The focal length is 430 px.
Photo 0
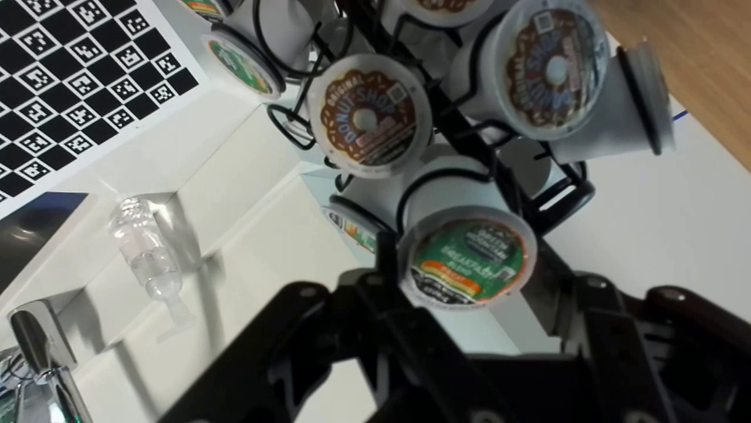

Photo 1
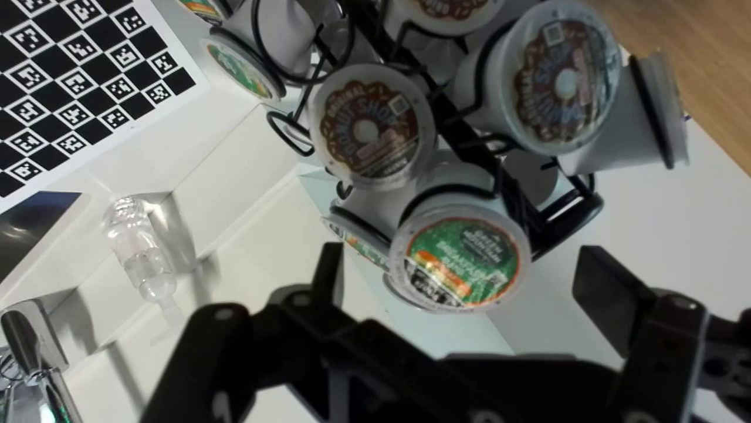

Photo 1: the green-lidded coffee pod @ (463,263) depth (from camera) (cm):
15
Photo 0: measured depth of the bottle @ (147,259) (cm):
55
